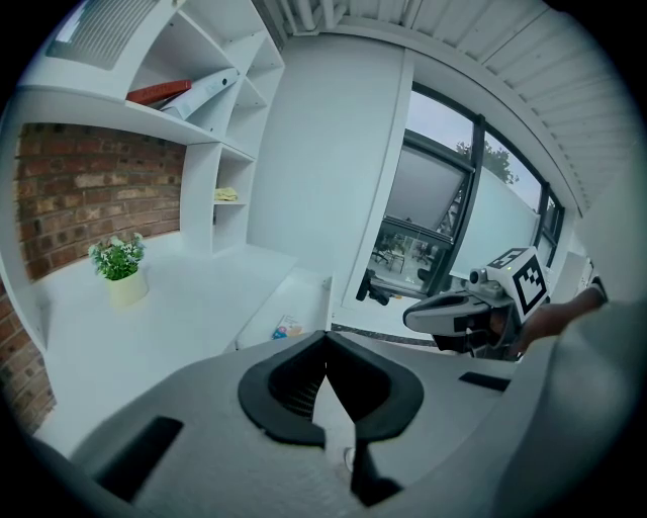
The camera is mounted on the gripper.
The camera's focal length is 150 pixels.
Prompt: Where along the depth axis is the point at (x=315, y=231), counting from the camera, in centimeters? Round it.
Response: 112 centimeters.

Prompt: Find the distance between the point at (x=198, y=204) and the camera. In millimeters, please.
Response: 547 millimeters.

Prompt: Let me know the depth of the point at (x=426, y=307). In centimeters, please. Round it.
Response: 18 centimeters.

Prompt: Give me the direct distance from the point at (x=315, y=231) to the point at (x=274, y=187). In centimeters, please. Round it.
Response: 45 centimeters.

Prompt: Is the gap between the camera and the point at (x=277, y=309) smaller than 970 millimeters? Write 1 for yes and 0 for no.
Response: 1

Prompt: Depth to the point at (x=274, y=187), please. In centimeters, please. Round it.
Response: 105 centimeters.

